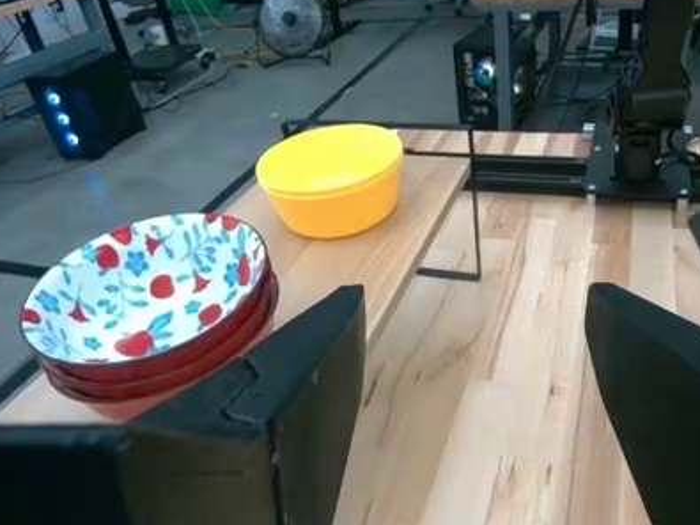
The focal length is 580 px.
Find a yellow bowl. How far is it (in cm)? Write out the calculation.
Position in the image: (341, 206)
Endpoints: (267, 193), (400, 171)
Size in pixels = sqrt((400 - 267)^2 + (193 - 171)^2) = 135 px
Physical size: about 10.1 cm
Distance = focal length * physical size / size in pixels = 580 * 10.1 / 135 = 43.4 cm
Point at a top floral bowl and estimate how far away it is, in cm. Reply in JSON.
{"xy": [132, 307], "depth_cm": 33.5}
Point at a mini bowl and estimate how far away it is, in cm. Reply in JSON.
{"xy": [89, 392], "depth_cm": 25.8}
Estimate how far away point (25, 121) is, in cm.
356.3
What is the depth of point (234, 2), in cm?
504.9
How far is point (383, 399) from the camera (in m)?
0.50
